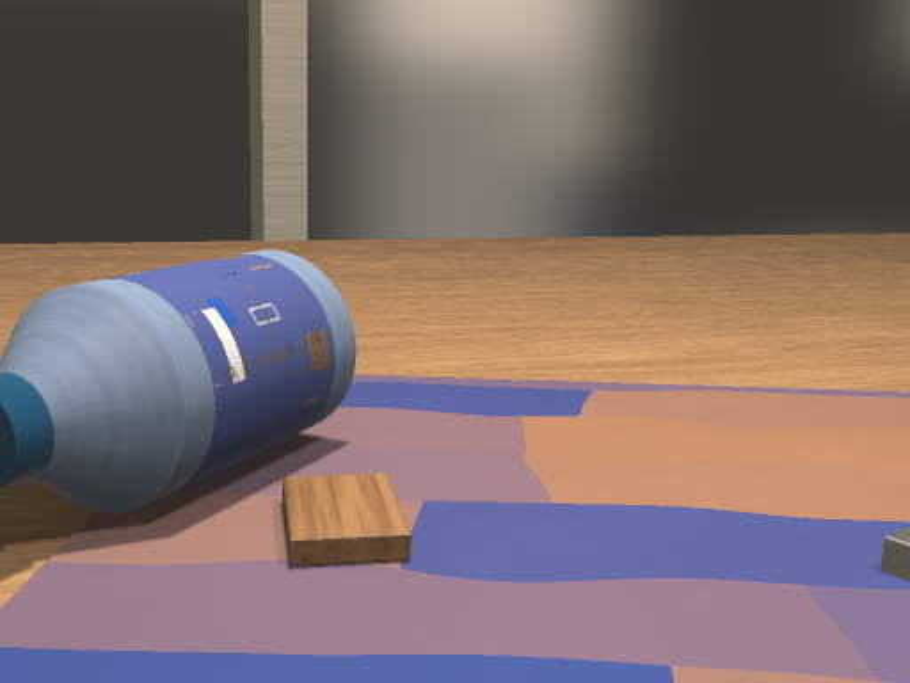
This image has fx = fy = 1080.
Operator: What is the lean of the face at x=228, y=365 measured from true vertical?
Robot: 17 degrees
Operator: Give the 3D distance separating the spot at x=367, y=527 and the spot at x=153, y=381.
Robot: 3 inches
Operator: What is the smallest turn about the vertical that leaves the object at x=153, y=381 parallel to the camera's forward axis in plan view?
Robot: 24 degrees
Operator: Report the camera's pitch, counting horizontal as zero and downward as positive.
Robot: 12 degrees
